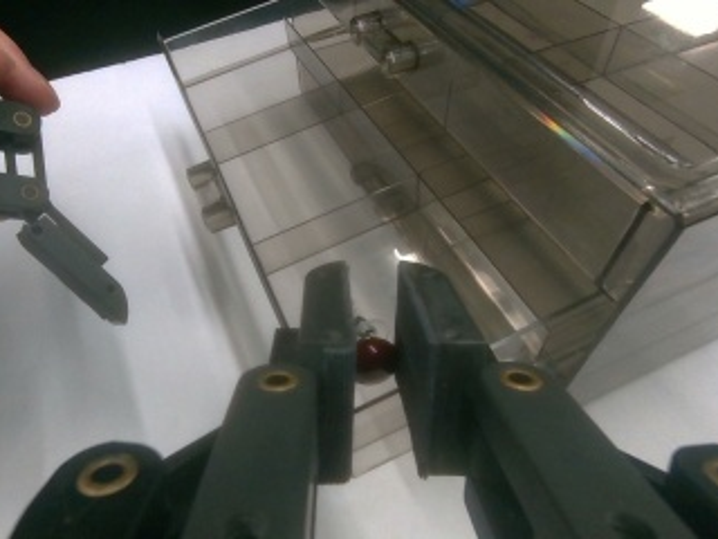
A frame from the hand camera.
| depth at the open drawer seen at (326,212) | 23.5 centimetres |
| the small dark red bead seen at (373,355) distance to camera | 9.7 centimetres |
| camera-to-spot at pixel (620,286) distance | 11.3 centimetres |
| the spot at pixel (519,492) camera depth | 5.6 centimetres |
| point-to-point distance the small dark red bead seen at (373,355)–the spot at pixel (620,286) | 5.9 centimetres |
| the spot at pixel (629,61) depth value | 18.0 centimetres |
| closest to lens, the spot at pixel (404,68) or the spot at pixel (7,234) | the spot at pixel (404,68) |
